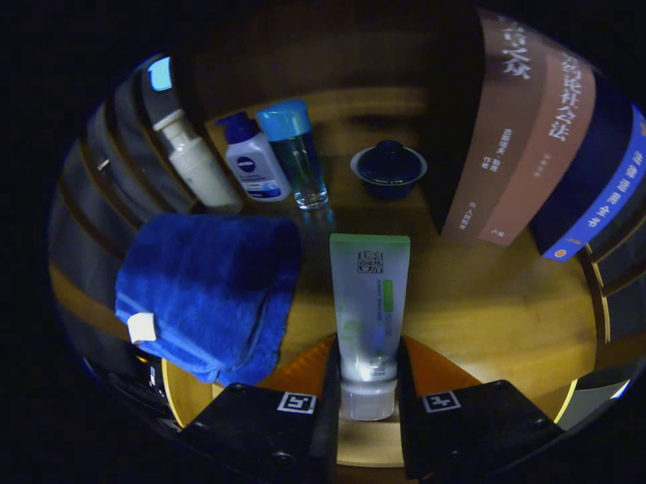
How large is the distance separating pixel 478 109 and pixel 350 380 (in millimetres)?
186

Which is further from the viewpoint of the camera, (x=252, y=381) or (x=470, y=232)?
(x=470, y=232)

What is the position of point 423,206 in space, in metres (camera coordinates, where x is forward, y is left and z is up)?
(0.214, -0.105, 0.045)

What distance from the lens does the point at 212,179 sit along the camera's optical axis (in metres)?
0.23

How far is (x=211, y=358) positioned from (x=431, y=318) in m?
0.17

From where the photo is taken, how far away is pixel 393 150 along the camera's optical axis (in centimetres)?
18.6

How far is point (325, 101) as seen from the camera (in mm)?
229

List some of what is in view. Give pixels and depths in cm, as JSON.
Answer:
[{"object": "dimly lit wooden table", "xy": [507, 316], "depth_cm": 12.5}]

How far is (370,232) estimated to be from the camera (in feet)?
0.70

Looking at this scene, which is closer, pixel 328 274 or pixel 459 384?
pixel 459 384

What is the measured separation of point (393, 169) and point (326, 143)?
5.98 inches

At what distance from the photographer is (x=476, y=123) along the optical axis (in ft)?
0.26

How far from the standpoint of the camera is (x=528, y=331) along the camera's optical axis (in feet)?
0.35

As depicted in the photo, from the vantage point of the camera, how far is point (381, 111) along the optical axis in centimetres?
22.7

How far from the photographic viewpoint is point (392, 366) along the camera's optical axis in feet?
0.34

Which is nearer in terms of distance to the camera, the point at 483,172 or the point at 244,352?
the point at 483,172

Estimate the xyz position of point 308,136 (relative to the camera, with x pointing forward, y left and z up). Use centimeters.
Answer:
(17.3, 1.7, 10.6)

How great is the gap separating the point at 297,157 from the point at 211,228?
0.10 m
